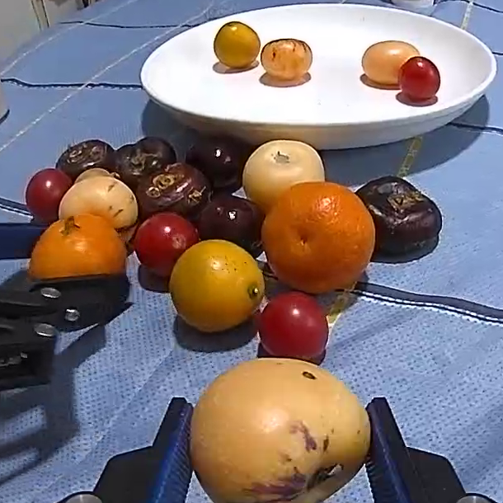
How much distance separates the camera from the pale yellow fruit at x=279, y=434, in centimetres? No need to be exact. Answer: Around 10 centimetres.
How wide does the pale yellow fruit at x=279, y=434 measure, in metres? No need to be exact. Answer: Around 0.04 metres.
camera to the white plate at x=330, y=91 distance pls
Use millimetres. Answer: Around 346 millimetres.
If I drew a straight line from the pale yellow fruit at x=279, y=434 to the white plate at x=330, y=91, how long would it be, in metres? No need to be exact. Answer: Around 0.30 metres.
